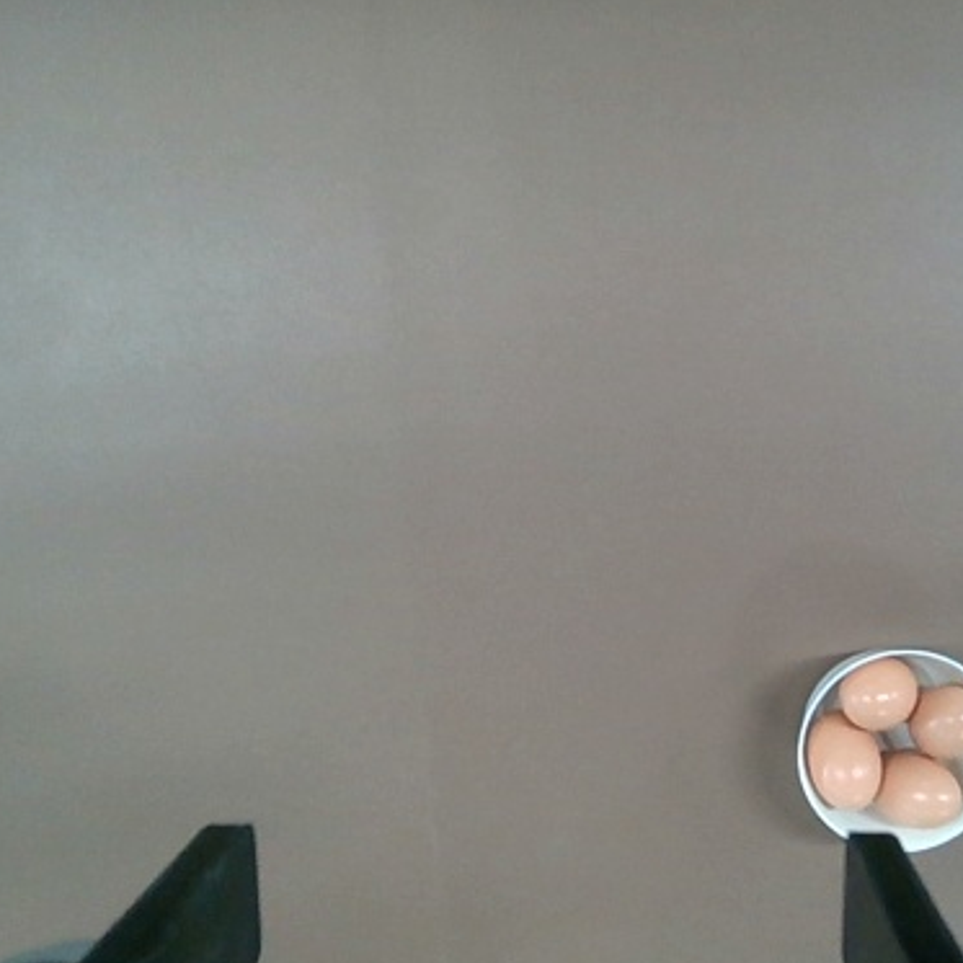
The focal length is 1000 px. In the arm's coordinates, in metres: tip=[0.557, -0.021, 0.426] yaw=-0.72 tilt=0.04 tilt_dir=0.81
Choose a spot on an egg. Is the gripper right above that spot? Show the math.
Egg: at (845, 768)
Going straight down, the gripper lands at: (599, 533)
Offset right in the picture ≈ 0.136 m
Offset up in the picture ≈ -0.129 m
Picture right, in the arm's axes = (cos(yaw), sin(yaw)) = (cos(-0.72), sin(-0.72)) = (0.752, -0.659)
Picture up, in the arm's axes = (-sin(yaw), cos(yaw)) = (0.659, 0.752)
Move = offset right · picture right + offset up · picture up = 0.136 · (0.752, -0.659) + (-0.129) · (0.659, 0.752) = (0.017, -0.187) m
New position = tip + move = (0.557, -0.021) + (0.017, -0.187) = (0.574, -0.208) m
Distance to move = √(0.017² + (-0.187)²) = 0.188 m
Lined up (within 0.02 m)? 0.188 ≥ 0.02, so no
